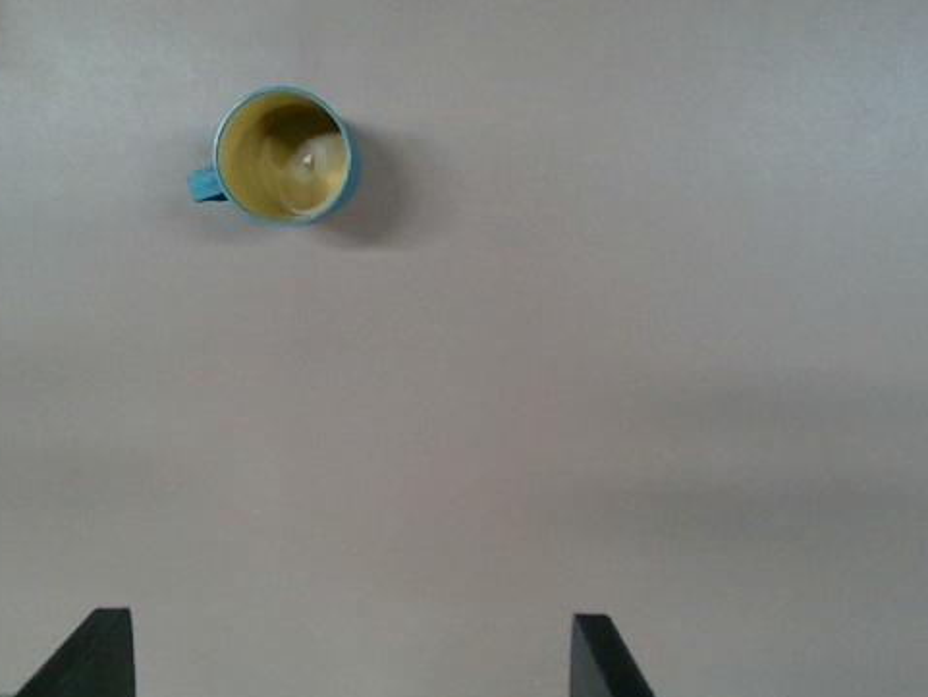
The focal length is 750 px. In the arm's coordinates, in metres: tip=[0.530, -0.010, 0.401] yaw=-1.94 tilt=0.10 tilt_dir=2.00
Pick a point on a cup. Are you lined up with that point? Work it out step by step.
Cup: at (284, 167)
Spot straight below the gripper: (424, 339)
Offset right in the picture ≈ -0.099 m
Offset up in the picture ≈ 0.127 m
Picture right, in the arm's axes = (cos(yaw), sin(yaw)) = (cos(-1.94), sin(-1.94)) = (-0.361, -0.933)
Picture up, in the arm's axes = (-sin(yaw), cos(yaw)) = (0.933, -0.361)
Move = offset right × picture right + offset up × picture up = -0.099 × (-0.361, -0.933) + 0.127 × (0.933, -0.361) = (0.154, 0.047) m
Goal = tip + move = (0.530, -0.010) + (0.154, 0.047) = (0.684, 0.037) m
Length of the move = √(0.154² + 0.047²) = 0.161 m
Lined up (within 0.02 m)? 0.161 ≥ 0.02, so no
